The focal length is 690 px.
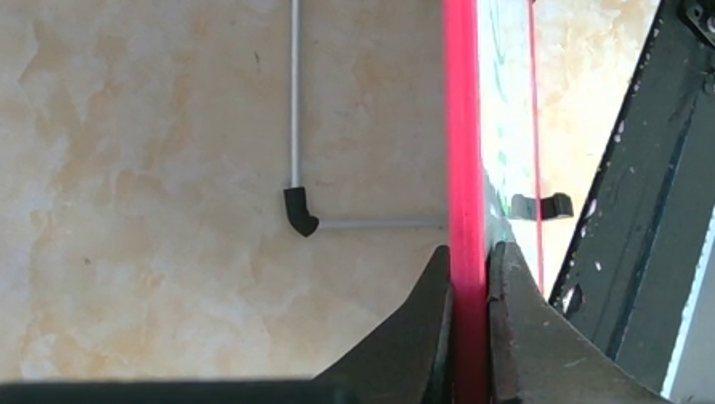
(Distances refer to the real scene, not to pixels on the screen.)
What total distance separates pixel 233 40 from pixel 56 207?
11.0cm

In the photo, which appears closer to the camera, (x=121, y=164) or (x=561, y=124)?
(x=121, y=164)

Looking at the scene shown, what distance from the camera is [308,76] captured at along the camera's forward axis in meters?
0.366

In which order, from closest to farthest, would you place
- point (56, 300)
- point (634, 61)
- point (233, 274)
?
point (56, 300) < point (233, 274) < point (634, 61)

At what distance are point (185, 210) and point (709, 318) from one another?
0.395 meters

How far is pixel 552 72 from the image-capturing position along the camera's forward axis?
1.473 feet

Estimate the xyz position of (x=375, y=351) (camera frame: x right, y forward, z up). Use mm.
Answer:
(3, 94, -20)

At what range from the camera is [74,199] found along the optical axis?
31.4 cm

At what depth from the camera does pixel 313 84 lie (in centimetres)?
36.7

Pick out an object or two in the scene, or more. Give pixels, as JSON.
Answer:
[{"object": "grey wire stand", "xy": [295, 132]}]

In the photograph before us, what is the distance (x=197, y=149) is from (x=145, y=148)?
0.075 ft

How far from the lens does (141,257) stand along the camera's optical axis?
1.066 ft

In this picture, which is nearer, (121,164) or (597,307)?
(121,164)

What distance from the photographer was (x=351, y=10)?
0.381 metres

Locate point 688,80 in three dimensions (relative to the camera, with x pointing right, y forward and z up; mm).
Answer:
(262, 512, 96)

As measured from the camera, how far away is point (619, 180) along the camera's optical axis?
470 mm

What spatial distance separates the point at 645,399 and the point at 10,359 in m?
0.285

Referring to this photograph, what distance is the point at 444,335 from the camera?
0.325 ft
